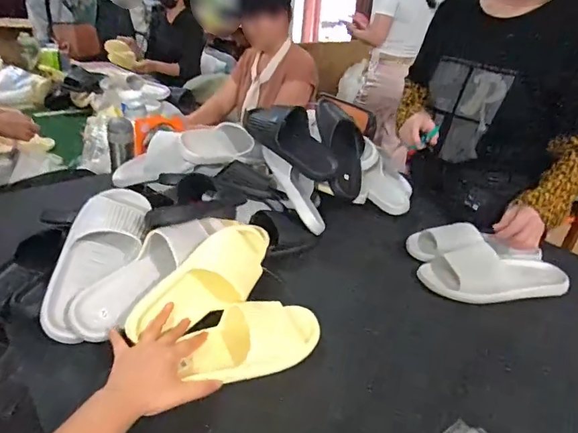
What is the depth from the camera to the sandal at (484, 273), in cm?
79.4
